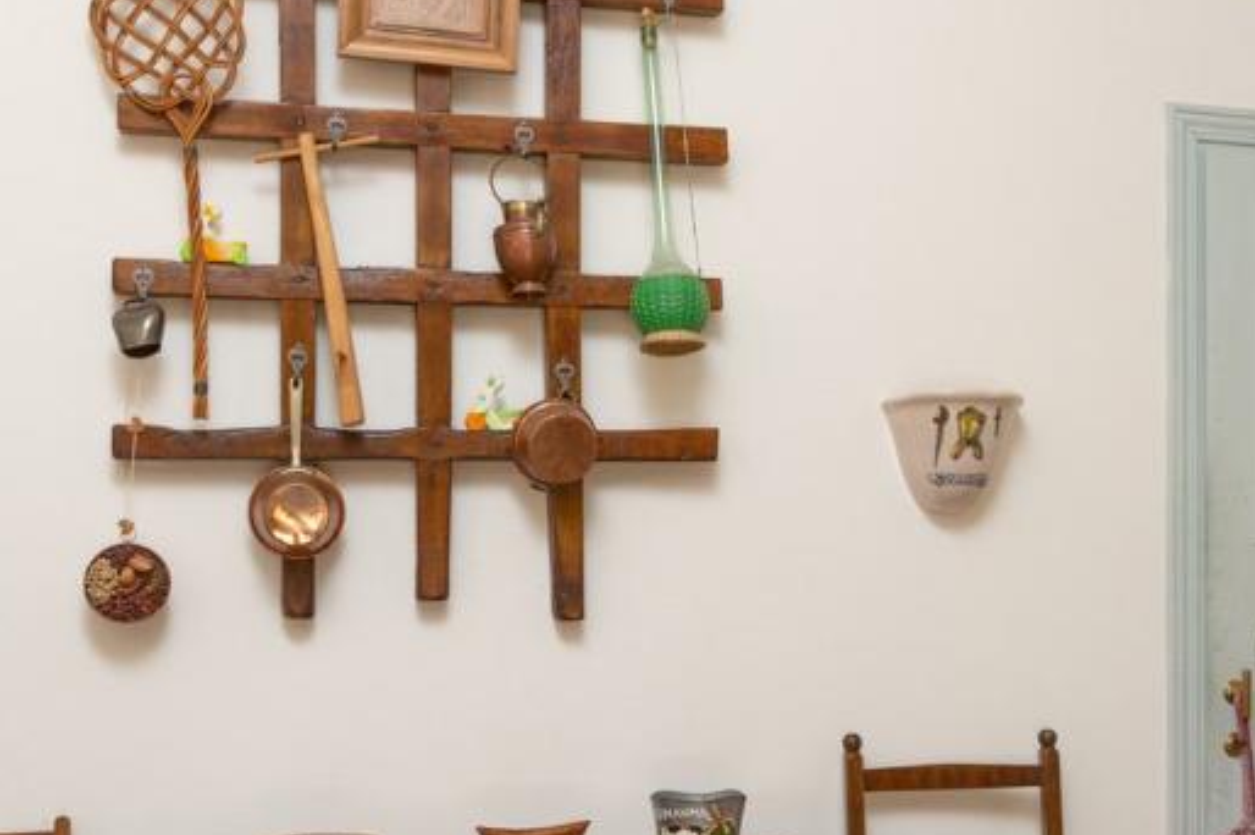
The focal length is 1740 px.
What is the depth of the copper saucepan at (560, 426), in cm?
279.1
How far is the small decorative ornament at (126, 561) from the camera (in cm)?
264.1
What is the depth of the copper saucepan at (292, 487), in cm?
270.7
